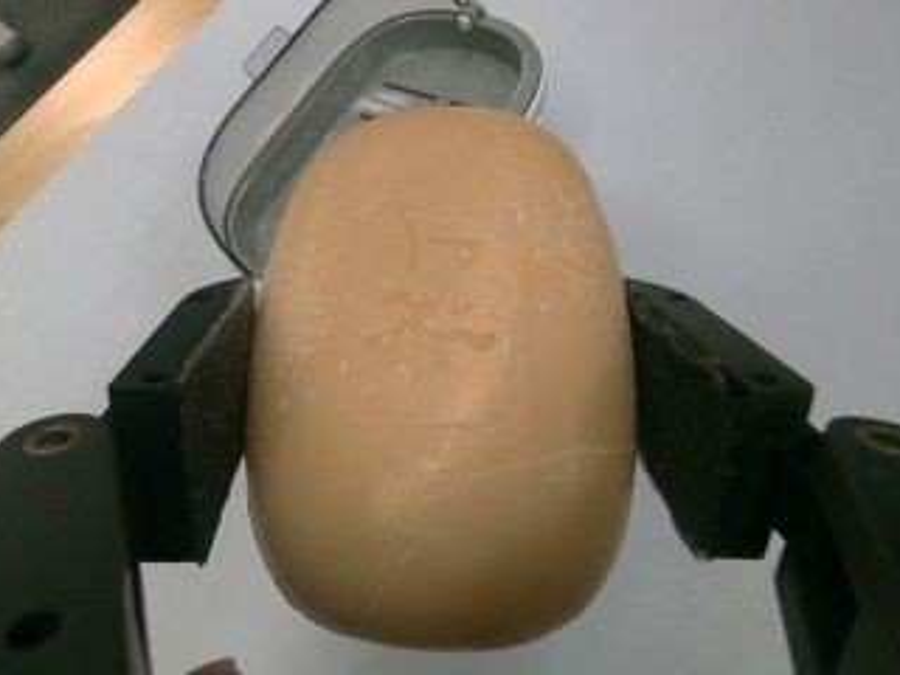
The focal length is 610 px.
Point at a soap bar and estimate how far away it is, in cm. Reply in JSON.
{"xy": [440, 426], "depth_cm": 8.0}
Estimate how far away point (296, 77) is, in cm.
21.6
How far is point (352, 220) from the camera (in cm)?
9.6
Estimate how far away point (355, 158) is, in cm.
10.3
